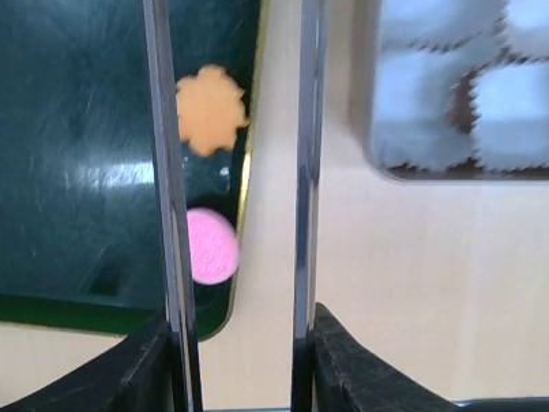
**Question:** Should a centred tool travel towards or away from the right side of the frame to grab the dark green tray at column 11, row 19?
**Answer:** away from

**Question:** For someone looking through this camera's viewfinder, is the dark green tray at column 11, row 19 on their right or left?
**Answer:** left

